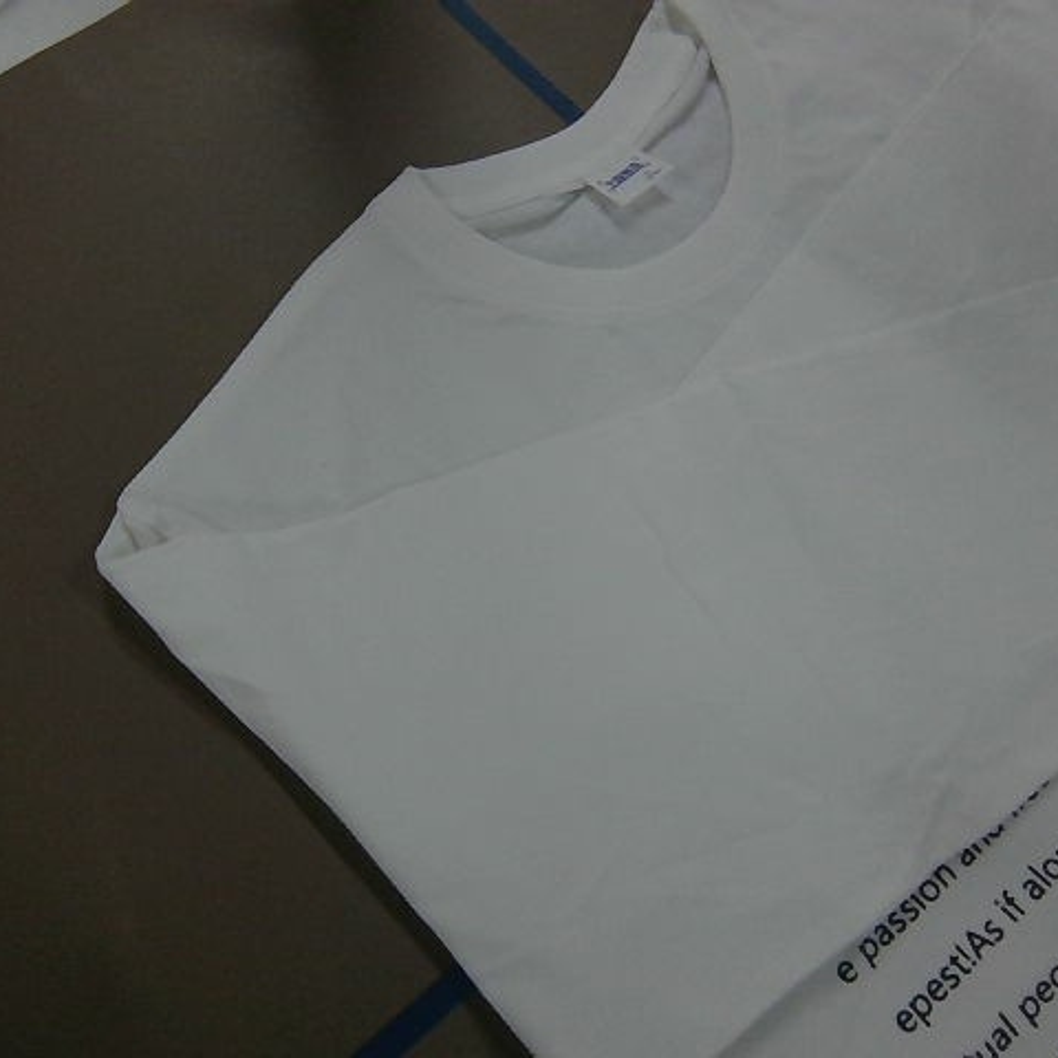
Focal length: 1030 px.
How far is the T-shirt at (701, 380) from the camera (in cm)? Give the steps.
Real span ~ 31.9 cm
Endpoints: (502, 154), (1049, 774)
Span in the image = sqrt((1049 - 502)**2 + (774 - 154)**2) = 827 px
Distance from the camera = focal length * real span / span in the image = 1030 * 31.9 / 827 = 39.7 cm
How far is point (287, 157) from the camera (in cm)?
42.9
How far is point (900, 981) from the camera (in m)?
0.327
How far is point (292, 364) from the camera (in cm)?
39.4
